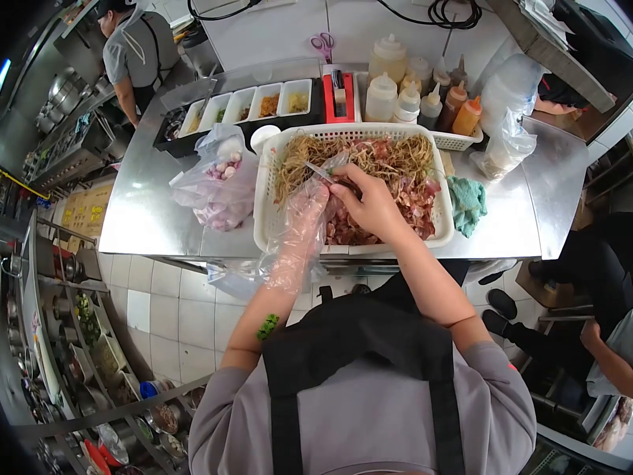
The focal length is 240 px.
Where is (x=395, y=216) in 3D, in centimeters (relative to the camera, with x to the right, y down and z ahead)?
(10.6, -2.9, 31.5)

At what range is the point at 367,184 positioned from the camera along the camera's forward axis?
0.305 m

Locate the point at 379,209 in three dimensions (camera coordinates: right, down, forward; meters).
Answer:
(0.082, -0.037, 0.308)

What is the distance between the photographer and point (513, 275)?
1064mm

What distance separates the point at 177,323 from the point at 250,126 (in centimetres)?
136.7

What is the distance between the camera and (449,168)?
50.1cm

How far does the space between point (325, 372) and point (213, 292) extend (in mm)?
1293

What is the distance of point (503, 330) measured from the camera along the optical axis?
3.163 ft

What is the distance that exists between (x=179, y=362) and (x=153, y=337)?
28.4 centimetres

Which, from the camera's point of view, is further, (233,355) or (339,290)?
(339,290)

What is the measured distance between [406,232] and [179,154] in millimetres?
668

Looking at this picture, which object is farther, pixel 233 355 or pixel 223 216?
pixel 223 216

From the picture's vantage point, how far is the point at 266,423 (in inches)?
6.88

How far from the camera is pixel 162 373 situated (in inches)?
49.48

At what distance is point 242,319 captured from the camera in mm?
362

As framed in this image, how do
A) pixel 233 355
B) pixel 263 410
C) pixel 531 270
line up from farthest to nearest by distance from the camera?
pixel 531 270 → pixel 233 355 → pixel 263 410

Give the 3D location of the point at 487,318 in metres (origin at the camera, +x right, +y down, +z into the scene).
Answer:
(0.920, 0.437, 1.021)

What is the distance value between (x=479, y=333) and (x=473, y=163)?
445mm

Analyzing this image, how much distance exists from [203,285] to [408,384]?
1384 mm

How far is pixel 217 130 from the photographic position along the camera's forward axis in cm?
43.6

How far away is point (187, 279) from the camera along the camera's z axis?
53.59 inches

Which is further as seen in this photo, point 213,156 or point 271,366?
point 213,156

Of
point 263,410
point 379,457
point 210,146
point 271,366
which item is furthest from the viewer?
point 210,146
